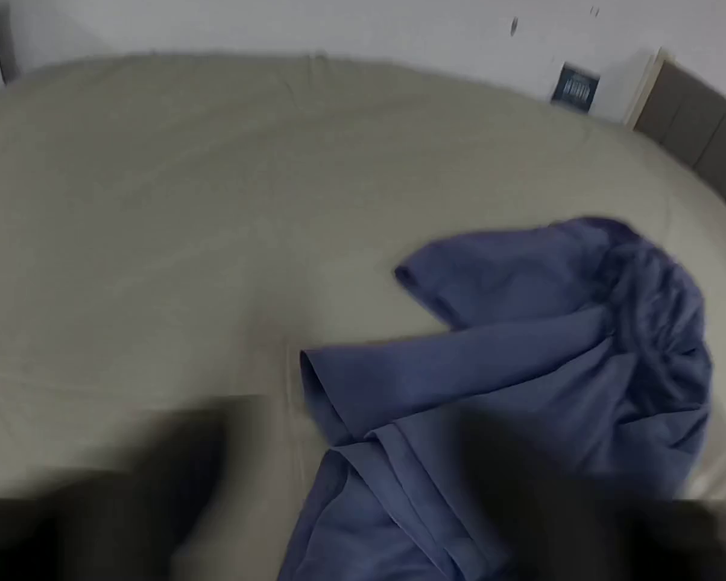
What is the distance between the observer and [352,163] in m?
0.275

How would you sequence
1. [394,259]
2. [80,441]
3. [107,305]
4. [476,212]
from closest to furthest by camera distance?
1. [80,441]
2. [107,305]
3. [394,259]
4. [476,212]

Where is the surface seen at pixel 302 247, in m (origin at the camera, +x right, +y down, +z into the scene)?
(-0.040, -0.028, 0.221)

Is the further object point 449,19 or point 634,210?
point 449,19

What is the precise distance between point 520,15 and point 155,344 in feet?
3.421

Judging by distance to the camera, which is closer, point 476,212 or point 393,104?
point 476,212

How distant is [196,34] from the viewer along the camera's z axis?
0.417 meters

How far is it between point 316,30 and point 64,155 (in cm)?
47.4

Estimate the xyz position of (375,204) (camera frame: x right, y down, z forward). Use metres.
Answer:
(0.010, -0.065, 0.254)

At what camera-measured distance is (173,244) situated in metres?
0.202

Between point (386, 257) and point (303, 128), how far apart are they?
16.1 cm

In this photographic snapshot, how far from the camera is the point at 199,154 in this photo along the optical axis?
25.1 cm

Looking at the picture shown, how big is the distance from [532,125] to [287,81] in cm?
33.0

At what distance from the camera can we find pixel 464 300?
0.215 meters

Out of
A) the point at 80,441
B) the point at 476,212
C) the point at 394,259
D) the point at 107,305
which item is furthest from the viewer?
the point at 476,212

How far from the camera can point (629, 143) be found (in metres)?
0.482

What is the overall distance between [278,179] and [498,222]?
0.598 ft

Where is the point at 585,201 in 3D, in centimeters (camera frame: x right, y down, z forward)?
(24.8, -9.1, 32.0)

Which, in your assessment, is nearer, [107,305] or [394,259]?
[107,305]

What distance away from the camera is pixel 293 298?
7.87 inches

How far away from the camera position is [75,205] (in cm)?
20.0

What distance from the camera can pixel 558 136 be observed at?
0.399m

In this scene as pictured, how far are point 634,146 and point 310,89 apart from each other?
0.596 metres
